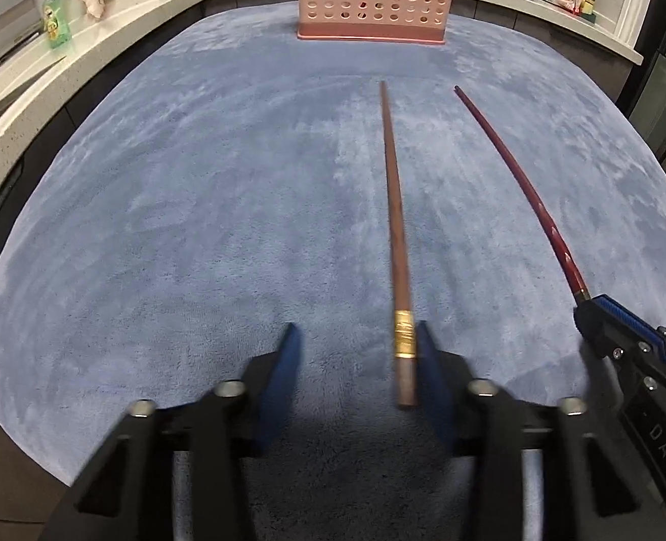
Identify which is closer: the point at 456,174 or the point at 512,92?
the point at 456,174

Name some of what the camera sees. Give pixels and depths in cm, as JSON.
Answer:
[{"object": "brown chopstick", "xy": [398, 244], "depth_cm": 14.7}]

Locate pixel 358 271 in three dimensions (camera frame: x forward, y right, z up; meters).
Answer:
(0.141, 0.012, 0.000)

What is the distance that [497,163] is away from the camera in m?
0.179

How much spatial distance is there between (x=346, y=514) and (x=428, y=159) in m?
0.192

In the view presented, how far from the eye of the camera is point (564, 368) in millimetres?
113

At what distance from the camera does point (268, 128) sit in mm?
193

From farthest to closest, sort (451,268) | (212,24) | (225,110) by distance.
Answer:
(212,24) > (225,110) > (451,268)

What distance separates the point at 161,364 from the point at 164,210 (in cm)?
8.9

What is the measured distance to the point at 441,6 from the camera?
250 millimetres

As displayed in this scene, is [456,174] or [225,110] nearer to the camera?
[456,174]

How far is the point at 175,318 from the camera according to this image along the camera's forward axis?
12.9 centimetres

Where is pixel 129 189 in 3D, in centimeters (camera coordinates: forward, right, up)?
(17.0, -13.6, 5.0)

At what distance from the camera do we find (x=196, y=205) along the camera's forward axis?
160 millimetres

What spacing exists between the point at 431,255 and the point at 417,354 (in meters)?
0.052

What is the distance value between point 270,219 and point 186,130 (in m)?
0.119

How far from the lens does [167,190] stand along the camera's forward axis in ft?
0.549

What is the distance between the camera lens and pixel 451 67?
0.256 metres
